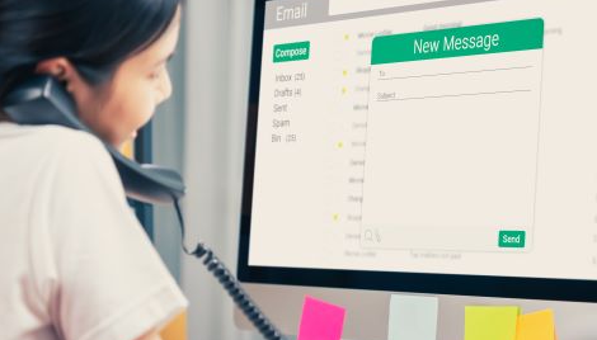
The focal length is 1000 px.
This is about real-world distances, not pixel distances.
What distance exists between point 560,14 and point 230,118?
4.91 ft

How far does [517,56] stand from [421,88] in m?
0.12

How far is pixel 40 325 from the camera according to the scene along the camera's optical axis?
78 cm

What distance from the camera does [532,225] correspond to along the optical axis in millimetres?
1018

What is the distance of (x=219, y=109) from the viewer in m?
2.53

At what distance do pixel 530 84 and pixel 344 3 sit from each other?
0.87 feet

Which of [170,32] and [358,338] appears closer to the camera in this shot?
[170,32]

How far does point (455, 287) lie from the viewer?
106 centimetres

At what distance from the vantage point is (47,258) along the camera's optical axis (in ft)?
2.49

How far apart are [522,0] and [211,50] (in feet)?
5.07

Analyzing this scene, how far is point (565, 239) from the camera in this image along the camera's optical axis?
997 millimetres

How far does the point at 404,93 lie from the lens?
1125 millimetres

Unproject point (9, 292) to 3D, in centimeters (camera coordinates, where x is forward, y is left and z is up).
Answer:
(77, 22, -9)

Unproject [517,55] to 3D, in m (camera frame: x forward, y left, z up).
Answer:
(1.05, -0.23, 0.12)

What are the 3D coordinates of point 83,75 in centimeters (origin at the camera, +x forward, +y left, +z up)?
(91, 20, 9)

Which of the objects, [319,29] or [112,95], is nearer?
[112,95]

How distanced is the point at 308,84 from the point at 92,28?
1.25 ft

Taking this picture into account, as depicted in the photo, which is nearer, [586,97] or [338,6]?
[586,97]

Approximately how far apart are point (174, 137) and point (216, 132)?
0.17 meters

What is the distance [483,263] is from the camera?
3.44 feet

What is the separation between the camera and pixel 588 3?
3.33 feet
